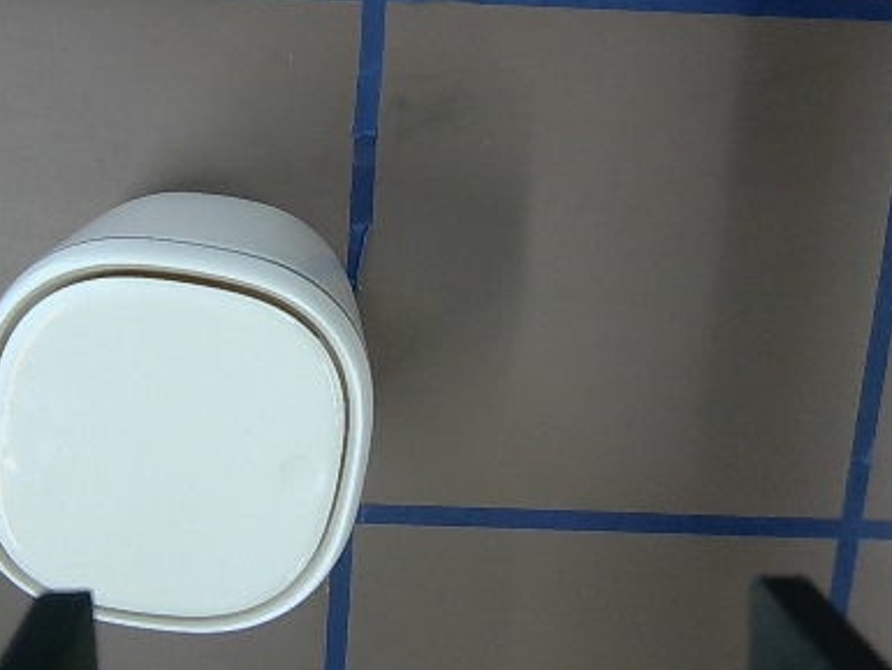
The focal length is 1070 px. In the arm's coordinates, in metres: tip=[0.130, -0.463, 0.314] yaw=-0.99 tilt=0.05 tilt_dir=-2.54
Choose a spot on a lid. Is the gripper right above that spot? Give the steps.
Lid: at (163, 432)
Spot straight below the gripper: (365, 250)
Offset right in the image ≈ -0.068 m
Offset up in the image ≈ -0.036 m
Image right, in the arm's axes = (cos(yaw), sin(yaw)) = (cos(-0.99), sin(-0.99)) = (0.549, -0.836)
Image up, in the arm's axes = (-sin(yaw), cos(yaw)) = (0.836, 0.549)
Move = offset right × image right + offset up × image up = -0.068 × (0.549, -0.836) + (-0.036) × (0.836, 0.549) = (-0.067, 0.037) m
Goal = tip + move = (0.130, -0.463) + (-0.067, 0.037) = (0.063, -0.426) m
Distance to move = √((-0.067)² + 0.037²) = 0.077 m
Lined up (within 0.02 m)? 0.077 ≥ 0.02, so no
